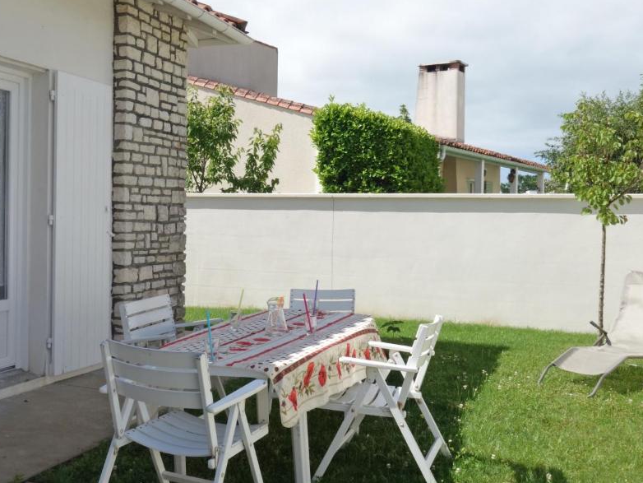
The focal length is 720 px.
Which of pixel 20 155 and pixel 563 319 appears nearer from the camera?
pixel 20 155

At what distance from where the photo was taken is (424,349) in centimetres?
413

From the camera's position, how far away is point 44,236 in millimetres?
5611

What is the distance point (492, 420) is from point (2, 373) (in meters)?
3.69

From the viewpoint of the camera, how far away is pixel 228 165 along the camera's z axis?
40.0ft

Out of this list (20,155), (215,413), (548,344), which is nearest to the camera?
(215,413)

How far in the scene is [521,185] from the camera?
37856mm

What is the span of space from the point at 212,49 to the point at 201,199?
6363 millimetres

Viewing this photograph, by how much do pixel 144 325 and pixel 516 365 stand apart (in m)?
3.81

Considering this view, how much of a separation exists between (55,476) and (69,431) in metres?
0.82

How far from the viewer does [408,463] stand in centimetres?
415

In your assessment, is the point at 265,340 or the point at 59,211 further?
the point at 59,211

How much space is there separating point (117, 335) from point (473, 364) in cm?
331

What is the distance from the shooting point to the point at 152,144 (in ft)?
22.2

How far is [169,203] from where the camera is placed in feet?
23.3

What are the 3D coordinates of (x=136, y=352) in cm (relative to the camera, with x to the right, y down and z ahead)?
(-78, 47, 302)

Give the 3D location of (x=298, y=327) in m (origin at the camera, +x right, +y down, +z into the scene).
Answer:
(-0.15, 0.54, 4.63)

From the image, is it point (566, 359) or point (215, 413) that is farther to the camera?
point (566, 359)

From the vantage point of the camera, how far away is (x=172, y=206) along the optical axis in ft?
23.4

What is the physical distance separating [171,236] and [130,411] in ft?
12.5

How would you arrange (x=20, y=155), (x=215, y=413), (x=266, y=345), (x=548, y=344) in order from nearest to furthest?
(x=215, y=413), (x=266, y=345), (x=20, y=155), (x=548, y=344)

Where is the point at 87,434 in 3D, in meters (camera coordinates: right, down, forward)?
(-1.45, 1.20, 4.47)

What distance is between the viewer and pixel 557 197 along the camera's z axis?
9.29 metres
